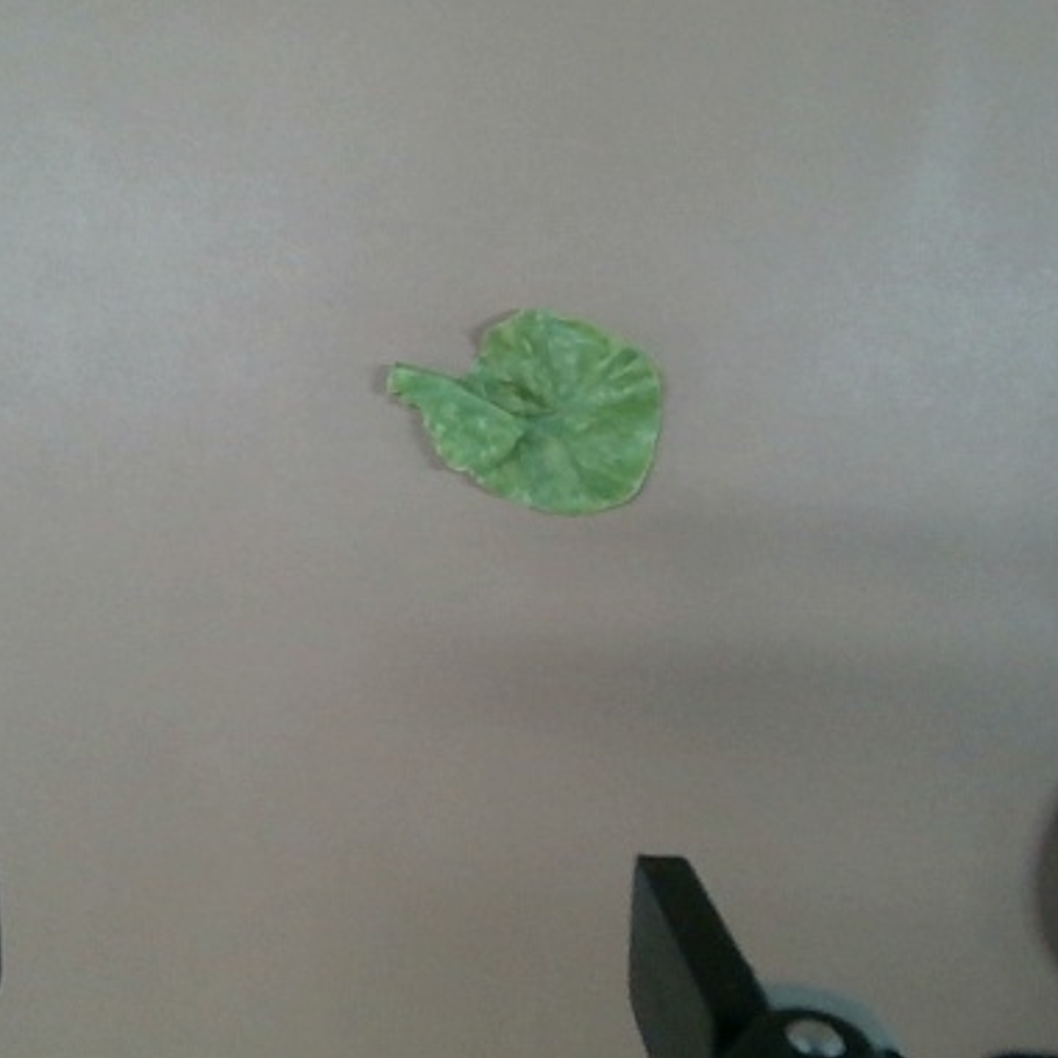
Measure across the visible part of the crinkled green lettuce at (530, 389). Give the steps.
Actual span ≈ 10.0 cm
Opposite edges: (496, 491), (555, 315)
Apparent span = √((555 − 496)² + (491 − 315)²) = 186 px
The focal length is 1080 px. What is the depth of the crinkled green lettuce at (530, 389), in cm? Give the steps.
Distance from the camera = focal length × actual span ÷ apparent span = 1080 × 10.0 ÷ 186 = 58.1 cm
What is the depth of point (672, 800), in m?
0.610
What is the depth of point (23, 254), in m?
0.579
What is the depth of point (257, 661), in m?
0.602
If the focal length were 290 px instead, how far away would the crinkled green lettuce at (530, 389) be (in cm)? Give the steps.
Distance from the camera = focal length × actual span ÷ apparent span = 290 × 10.0 ÷ 186 = 15.6 cm
